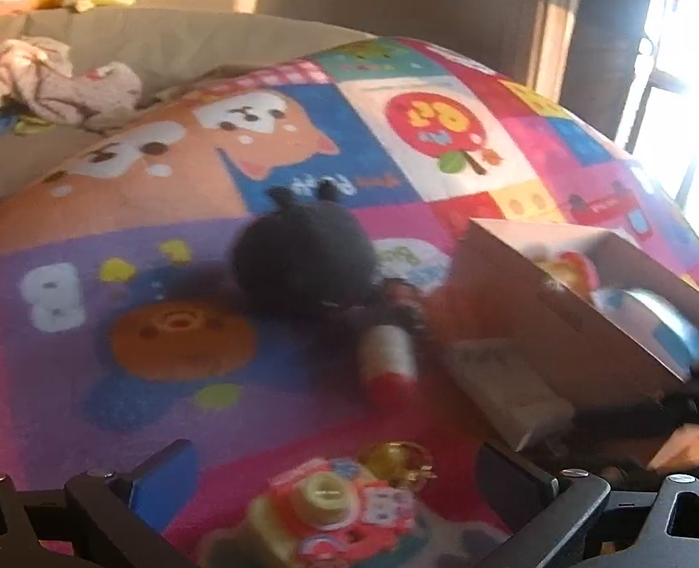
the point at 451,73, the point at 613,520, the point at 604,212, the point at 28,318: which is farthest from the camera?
the point at 451,73

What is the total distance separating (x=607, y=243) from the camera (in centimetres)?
43.1

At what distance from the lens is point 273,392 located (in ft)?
0.78

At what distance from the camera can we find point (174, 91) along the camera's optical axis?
3.371 ft

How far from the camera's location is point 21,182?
2.091ft

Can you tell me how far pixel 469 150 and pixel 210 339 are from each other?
413 mm

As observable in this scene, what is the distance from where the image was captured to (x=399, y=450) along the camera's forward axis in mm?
200

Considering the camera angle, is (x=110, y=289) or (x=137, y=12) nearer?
(x=110, y=289)

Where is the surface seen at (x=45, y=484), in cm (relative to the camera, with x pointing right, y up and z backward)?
(-12.2, -7.8, -15.8)

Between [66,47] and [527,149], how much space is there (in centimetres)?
109.2

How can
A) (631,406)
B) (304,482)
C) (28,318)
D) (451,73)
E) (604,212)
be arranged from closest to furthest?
(304,482) → (631,406) → (28,318) → (604,212) → (451,73)

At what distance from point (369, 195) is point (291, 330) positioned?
0.21 metres

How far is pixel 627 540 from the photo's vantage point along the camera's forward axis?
0.08m

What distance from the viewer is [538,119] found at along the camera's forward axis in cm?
64.1

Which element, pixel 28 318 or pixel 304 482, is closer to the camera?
pixel 304 482

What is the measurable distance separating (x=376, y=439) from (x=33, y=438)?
0.16 meters

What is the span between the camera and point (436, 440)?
0.23 metres

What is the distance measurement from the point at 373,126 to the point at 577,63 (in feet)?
2.88

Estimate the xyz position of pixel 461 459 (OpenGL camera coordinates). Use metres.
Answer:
(0.055, -0.084, -0.223)

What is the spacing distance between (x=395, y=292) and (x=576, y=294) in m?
0.11

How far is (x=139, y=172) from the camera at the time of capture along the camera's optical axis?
1.151ft

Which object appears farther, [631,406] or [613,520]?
[631,406]

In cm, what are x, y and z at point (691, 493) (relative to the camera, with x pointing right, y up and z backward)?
(6.9, -4.0, -7.4)
